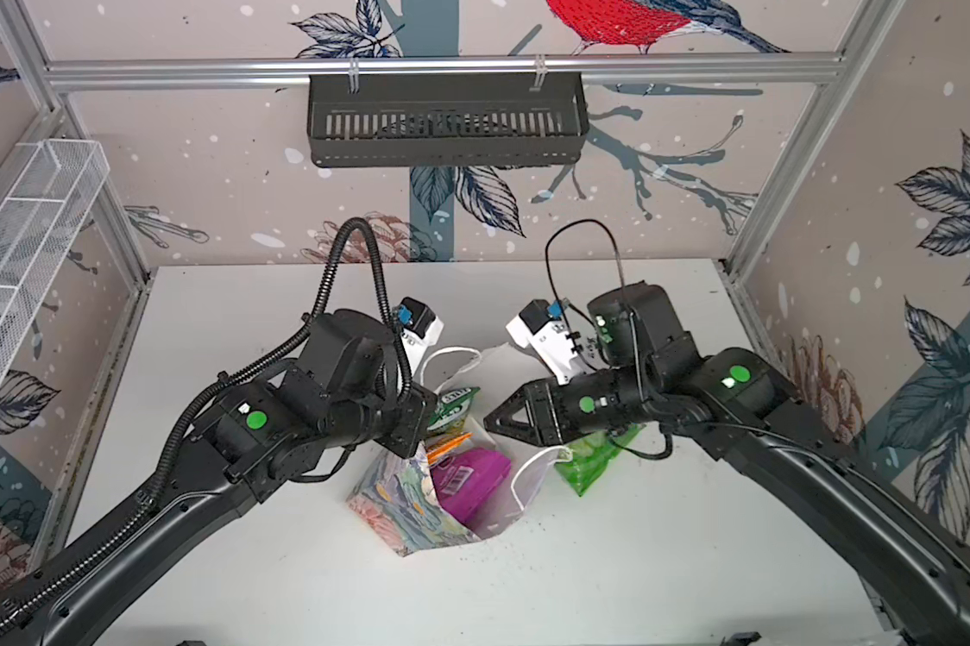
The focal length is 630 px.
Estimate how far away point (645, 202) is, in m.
1.172
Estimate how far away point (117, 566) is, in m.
0.422
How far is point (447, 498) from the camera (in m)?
0.785
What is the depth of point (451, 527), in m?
0.656
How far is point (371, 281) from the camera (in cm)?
59.3
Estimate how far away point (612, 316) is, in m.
0.558
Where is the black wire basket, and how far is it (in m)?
(391, 125), 1.067 m
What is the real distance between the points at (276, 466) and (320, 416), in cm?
5.6
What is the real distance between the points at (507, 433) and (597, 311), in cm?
17.1
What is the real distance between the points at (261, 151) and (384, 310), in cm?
60.9
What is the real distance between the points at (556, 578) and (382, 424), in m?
0.436
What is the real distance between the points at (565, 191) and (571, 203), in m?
0.032
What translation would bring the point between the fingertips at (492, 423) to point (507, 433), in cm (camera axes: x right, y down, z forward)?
1.0, 0.5, -3.7
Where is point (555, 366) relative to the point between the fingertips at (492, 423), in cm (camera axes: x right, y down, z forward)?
5.4, -6.7, -6.7
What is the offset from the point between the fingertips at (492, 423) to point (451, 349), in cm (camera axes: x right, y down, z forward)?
-4.9, -8.4, -5.7
